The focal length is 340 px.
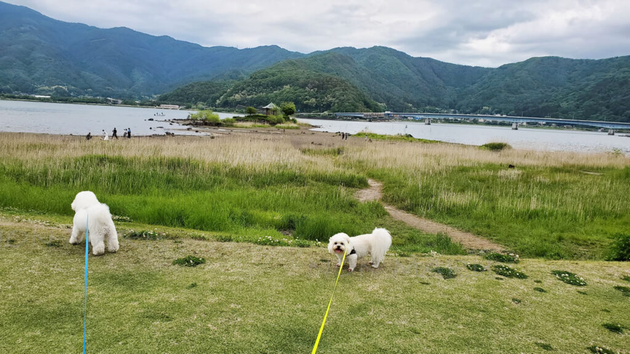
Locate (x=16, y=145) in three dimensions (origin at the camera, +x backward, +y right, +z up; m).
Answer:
(-18.00, -15.61, 1.66)

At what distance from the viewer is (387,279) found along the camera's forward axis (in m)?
4.75

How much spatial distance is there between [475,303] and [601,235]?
7.82 meters

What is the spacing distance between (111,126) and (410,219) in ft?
190

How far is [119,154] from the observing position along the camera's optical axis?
50.2ft

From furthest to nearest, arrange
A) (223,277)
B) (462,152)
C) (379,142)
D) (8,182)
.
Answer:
(379,142) > (462,152) > (8,182) > (223,277)

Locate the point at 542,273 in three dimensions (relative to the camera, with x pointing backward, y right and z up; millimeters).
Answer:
(-5273, 3498, -1478)

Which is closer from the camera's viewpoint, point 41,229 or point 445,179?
point 41,229

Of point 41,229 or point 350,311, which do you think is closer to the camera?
point 350,311

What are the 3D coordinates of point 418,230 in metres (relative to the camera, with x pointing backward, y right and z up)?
(-9.43, 2.83, -1.46)

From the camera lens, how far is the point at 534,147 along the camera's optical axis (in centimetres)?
4141

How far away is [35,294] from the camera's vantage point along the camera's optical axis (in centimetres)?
360

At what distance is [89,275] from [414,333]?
12.7 ft

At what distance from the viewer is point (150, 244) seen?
5.66m

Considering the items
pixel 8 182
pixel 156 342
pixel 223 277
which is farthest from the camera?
pixel 8 182

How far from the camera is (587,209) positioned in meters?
11.2

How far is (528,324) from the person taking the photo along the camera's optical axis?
11.8ft

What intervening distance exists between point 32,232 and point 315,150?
2067 cm

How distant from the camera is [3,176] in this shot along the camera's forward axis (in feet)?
34.2

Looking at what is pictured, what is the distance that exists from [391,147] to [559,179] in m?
12.6

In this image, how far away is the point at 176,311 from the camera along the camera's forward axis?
3.47 metres

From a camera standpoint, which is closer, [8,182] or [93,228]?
[93,228]

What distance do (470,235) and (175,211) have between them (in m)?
7.71
